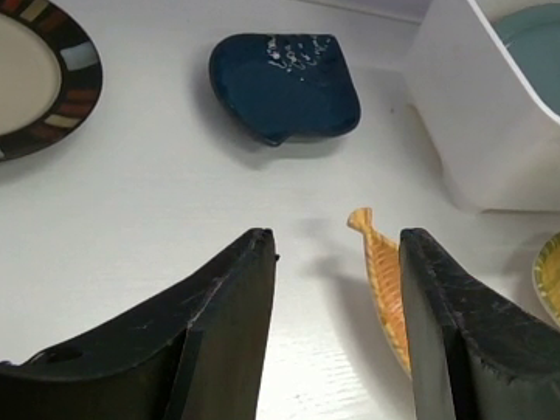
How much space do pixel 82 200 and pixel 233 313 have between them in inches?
15.90

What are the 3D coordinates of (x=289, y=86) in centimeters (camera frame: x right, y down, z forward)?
(1.0, -12.9, 63.0)

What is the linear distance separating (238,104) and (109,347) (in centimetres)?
50.8

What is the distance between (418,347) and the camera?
0.351ft

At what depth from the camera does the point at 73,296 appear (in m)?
0.436

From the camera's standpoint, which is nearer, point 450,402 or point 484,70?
point 450,402

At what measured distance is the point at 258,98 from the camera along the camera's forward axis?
0.600 meters

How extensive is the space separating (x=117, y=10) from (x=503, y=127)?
40.5 cm

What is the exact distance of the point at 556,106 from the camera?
611mm

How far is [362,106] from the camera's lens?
68.7 cm

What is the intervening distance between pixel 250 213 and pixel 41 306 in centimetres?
18.1

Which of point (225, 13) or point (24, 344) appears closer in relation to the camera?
point (24, 344)

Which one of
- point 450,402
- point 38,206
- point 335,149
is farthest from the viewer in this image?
point 335,149

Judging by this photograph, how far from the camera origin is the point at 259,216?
0.536 m

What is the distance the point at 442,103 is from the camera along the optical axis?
25.41 inches

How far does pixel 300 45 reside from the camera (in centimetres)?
65.5

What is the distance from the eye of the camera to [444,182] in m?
0.656

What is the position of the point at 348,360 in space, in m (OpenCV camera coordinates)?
(0.054, 0.118, 0.480)

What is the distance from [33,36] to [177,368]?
1.776 feet

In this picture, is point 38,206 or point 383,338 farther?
point 383,338

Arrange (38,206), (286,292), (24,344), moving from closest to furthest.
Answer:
1. (24,344)
2. (38,206)
3. (286,292)

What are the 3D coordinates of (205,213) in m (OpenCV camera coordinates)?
(-0.060, 0.002, 0.517)

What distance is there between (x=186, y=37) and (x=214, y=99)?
0.303 ft
